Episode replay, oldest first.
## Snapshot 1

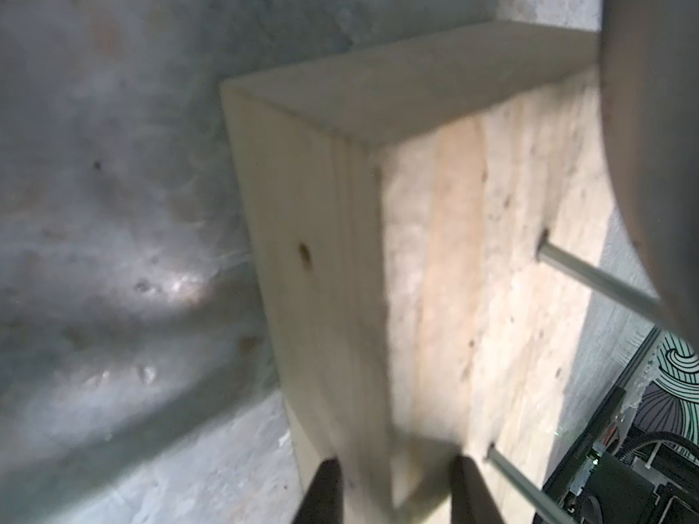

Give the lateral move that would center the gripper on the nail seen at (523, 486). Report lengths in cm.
right: 3.0
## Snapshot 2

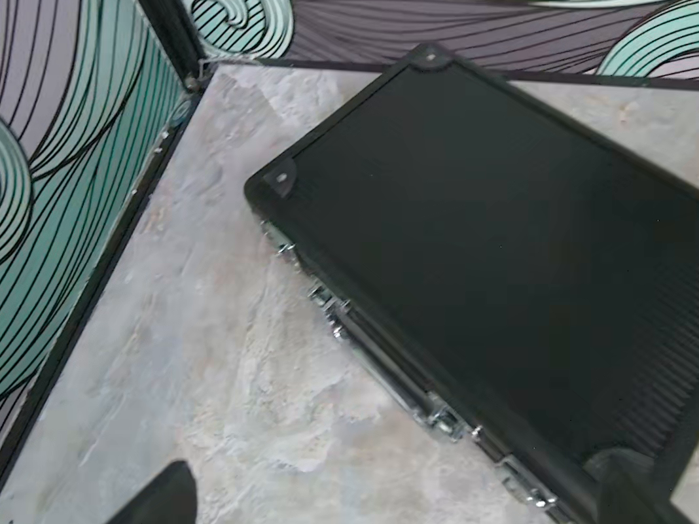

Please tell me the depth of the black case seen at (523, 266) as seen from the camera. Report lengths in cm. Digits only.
27.6
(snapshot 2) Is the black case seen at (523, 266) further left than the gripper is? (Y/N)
N
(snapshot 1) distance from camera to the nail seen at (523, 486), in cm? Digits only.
10.2
